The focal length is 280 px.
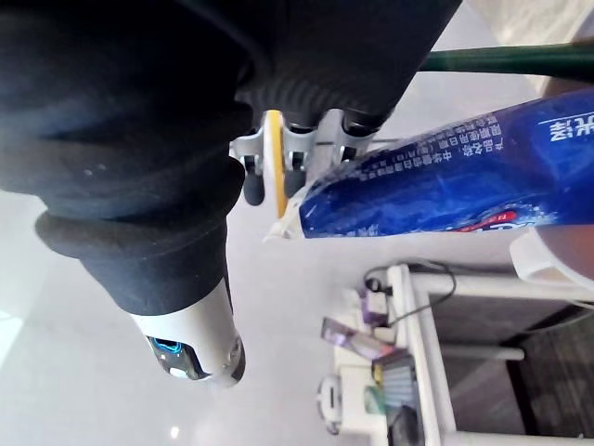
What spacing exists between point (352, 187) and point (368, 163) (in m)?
0.011

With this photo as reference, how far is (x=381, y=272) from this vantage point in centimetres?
93.9

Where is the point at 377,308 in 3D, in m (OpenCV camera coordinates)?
(0.310, 0.253, 0.961)

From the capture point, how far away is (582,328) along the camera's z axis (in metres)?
1.030

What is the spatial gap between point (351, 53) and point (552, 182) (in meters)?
0.081

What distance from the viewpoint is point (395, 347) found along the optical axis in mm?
807

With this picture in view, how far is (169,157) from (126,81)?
0.012 meters

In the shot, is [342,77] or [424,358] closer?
[342,77]

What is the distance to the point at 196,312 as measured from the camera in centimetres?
7.0

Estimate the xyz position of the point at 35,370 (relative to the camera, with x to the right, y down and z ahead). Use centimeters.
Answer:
(-95.0, 51.4, 106.5)

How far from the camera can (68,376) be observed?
42.17 inches

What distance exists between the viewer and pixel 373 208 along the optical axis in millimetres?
112

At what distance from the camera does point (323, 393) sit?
3.395 ft

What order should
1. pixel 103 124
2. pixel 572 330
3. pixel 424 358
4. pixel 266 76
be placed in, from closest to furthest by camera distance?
pixel 103 124
pixel 266 76
pixel 424 358
pixel 572 330

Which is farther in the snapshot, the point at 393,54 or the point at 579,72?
the point at 579,72

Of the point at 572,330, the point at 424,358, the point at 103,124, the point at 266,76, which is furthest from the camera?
the point at 572,330

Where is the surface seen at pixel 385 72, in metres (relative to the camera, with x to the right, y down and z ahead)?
(0.024, -0.039, 0.067)

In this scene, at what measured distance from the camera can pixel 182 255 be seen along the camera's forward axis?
0.196 ft

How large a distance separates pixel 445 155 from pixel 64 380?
143.8 cm

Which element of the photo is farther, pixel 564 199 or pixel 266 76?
pixel 564 199

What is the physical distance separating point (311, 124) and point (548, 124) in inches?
3.10

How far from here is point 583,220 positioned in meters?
0.094

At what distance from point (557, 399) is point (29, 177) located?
175.0cm
